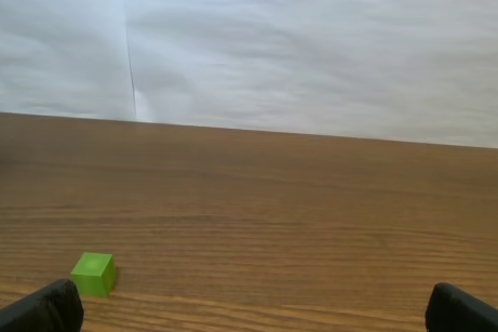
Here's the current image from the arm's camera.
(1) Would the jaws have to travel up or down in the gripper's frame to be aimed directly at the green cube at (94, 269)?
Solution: Down
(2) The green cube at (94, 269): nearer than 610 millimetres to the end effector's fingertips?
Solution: Yes
